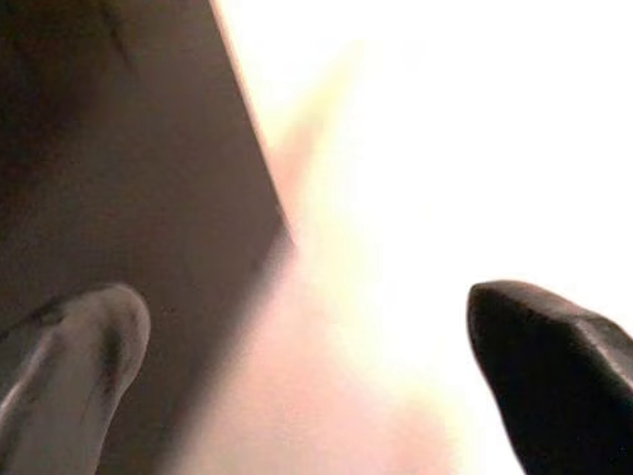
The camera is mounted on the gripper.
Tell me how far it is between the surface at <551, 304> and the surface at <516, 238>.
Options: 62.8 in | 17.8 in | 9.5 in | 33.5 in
33.5 in
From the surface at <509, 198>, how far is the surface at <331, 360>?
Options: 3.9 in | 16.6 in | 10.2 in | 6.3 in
16.6 in
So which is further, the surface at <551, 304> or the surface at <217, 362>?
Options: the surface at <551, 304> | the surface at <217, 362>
the surface at <217, 362>
